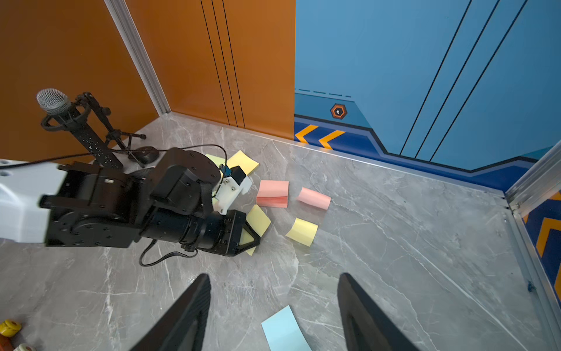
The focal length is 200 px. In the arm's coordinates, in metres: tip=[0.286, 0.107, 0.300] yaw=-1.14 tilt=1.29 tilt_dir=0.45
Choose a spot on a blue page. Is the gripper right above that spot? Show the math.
Blue page: pixel (285, 338)
Spot straight below the gripper: below the picture
Offset right in the picture ≈ -0.002 m
Offset up in the picture ≈ 0.025 m
Picture right, in the arm's axes = (cos(yaw), sin(yaw)) = (cos(-1.14), sin(-1.14)) = (0.418, -0.909)
Picture up, in the arm's axes = (-sin(yaw), cos(yaw)) = (0.909, 0.418)
Move = offset right * picture right + offset up * picture up = -0.002 * (0.418, -0.909) + 0.025 * (0.909, 0.418) = (0.022, 0.012) m
New position = tip + move = (0.286, 0.107) + (0.022, 0.012) = (0.308, 0.119) m
Length of the move = sqrt(0.022^2 + 0.012^2) = 0.025 m
Lined up (within 0.02 m)? 0.025 >= 0.02, so no
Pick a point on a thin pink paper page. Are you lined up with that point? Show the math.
Thin pink paper page: pixel (312, 198)
Spot straight below the gripper: below the picture
Offset right in the picture ≈ 0.074 m
Offset up in the picture ≈ 0.279 m
Picture right, in the arm's axes = (cos(yaw), sin(yaw)) = (cos(-1.14), sin(-1.14)) = (0.418, -0.909)
Picture up, in the arm's axes = (-sin(yaw), cos(yaw)) = (0.909, 0.418)
Move = offset right * picture right + offset up * picture up = 0.074 * (0.418, -0.909) + 0.279 * (0.909, 0.418) = (0.285, 0.049) m
New position = tip + move = (0.286, 0.107) + (0.285, 0.049) = (0.571, 0.156) m
Length of the move = sqrt(0.285^2 + 0.049^2) = 0.289 m
Lined up (within 0.02 m)? 0.289 >= 0.02, so no
